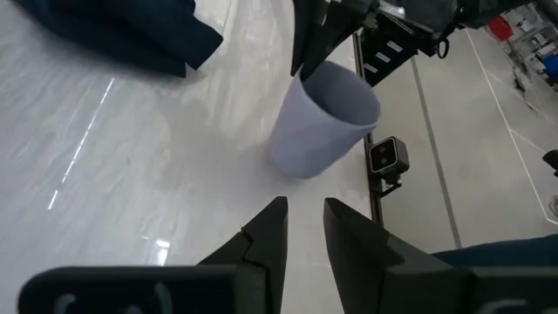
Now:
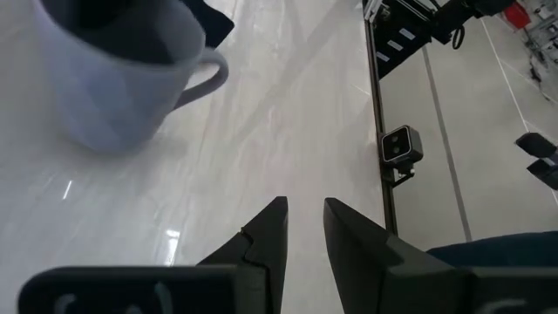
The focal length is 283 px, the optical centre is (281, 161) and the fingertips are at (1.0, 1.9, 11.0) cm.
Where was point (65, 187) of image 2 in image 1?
[51, 198]
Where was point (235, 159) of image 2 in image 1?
[226, 167]
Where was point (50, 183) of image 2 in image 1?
[35, 194]
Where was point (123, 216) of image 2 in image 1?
[111, 227]
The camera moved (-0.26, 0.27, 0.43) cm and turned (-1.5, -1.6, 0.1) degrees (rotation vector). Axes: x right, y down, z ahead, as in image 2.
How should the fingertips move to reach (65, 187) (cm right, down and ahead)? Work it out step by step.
Match in image 1: (51, 198)
Lens distortion: small
Corrected for the turn = (51, 198) rotated by (1.5, 1.6, -0.1) degrees = (65, 190)
Disparity in y = 190 - 187 = 3 px, too small to triangulate
Depth ≈ 21.8 cm
Right of the camera ≈ -16.9 cm
Down from the camera ≈ 2.1 cm
From the fingertips = (right, down, depth) - fingertips = (-16.9, 2.1, 21.8) - (1.0, 1.9, 11.0) = (-17.9, 0.2, 10.8) cm
Would the fingertips close on that exact spot? no
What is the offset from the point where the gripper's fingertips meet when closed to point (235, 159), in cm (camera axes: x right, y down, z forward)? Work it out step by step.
Match in image 1: (226, 167)
Lens distortion: small
Corrected for the turn = (226, 167) rotated by (1.5, 1.6, -0.1) degrees = (234, 160)
Disparity in x = 234 - 235 = -1 px, too small to triangulate
Depth ≈ 30.2 cm
Right of the camera = (x - centre x) × depth / focal length = (235 - 281) × 30.2 / 283 = -4.9 cm
Down from the camera = (y - centre y) × depth / focal length = (159 - 161) × 30.2 / 283 = -0.2 cm
From the fingertips = (right, down, depth) - fingertips = (-4.9, -0.2, 30.2) - (1.0, 1.9, 11.0) = (-5.9, -2.1, 19.2) cm
Would the fingertips close on that exact spot? no
